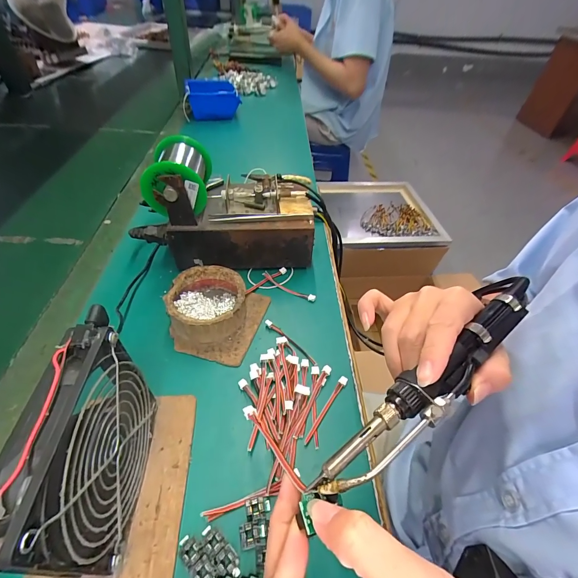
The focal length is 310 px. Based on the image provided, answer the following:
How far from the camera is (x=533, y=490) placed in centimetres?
18.6

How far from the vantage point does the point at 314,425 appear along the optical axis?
11.19 inches

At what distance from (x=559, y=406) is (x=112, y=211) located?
22.90 inches

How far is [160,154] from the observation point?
1.308 feet

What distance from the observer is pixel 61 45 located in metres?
1.035

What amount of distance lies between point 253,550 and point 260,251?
0.962 feet

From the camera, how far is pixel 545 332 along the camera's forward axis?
22.6cm

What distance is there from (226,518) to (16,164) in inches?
44.58

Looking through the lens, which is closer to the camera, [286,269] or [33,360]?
[33,360]

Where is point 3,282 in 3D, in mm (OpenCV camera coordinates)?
(-428, -9, 469)

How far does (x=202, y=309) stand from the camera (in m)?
0.360

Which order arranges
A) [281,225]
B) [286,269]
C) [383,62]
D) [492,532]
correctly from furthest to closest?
[383,62] > [286,269] > [281,225] > [492,532]

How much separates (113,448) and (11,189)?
114.4 cm

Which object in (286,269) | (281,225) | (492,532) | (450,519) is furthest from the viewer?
(286,269)

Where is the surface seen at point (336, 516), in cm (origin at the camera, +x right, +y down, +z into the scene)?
(2.1, 10.2, 14.0)

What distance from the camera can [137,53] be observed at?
138.0cm

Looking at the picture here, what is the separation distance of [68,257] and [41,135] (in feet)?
2.023

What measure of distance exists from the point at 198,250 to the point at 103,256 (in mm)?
144

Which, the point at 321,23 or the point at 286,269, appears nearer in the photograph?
the point at 286,269

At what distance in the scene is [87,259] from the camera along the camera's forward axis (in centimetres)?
41.9

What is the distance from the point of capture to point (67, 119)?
3.392 feet

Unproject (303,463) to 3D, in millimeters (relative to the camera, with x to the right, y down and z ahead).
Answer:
(12, 145, 261)

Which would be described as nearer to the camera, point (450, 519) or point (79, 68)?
point (450, 519)
